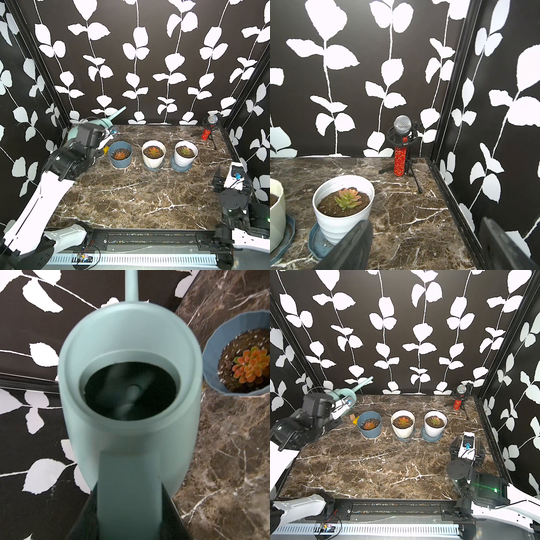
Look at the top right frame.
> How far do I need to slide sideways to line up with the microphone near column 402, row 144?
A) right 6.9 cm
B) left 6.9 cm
B) left 6.9 cm
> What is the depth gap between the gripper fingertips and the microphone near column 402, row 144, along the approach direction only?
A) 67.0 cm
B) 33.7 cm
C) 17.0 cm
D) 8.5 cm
B) 33.7 cm
